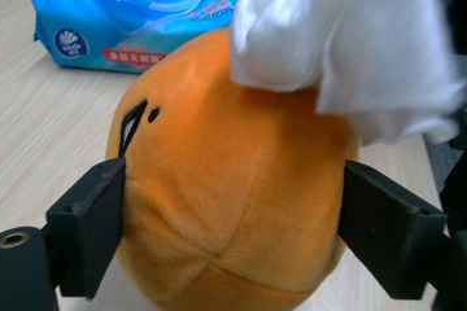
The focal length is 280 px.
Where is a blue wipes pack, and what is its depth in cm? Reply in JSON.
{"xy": [103, 35], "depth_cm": 24.6}
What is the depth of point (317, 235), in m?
0.075
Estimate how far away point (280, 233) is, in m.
0.071
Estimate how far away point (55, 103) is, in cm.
25.6
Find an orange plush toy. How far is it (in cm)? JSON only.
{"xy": [232, 246], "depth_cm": 7.1}
